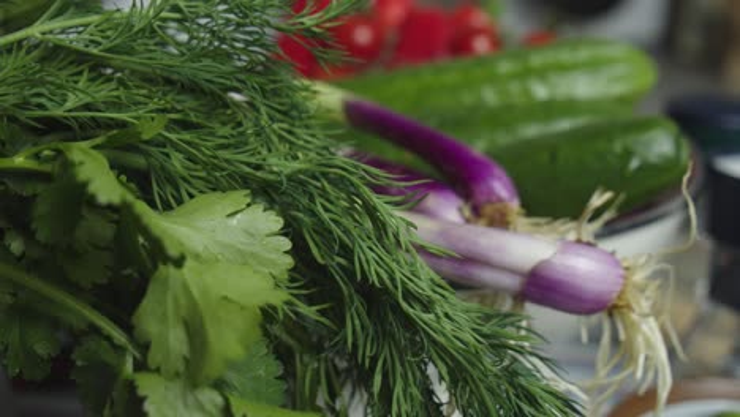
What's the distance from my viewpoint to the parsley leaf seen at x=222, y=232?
From the lens, the parsley leaf seen at x=222, y=232 is about 35.7 centimetres away.
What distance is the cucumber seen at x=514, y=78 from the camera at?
The range from the camera to the cucumber seen at x=514, y=78 is 62.1 centimetres.
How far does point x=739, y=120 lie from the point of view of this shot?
In camera coordinates, point x=739, y=120 has a depth of 56.7 centimetres.
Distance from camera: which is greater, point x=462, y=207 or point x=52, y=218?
In terms of distance to the camera, between point x=462, y=207 and point x=52, y=218 the larger belongs to point x=462, y=207.
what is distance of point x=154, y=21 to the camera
Relative to the camera, point x=154, y=21 sits at a depth of 39.2 centimetres.
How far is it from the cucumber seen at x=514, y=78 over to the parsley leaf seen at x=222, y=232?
Measured point to point, the cucumber seen at x=514, y=78 and the parsley leaf seen at x=222, y=232 are 28.9 centimetres apart.
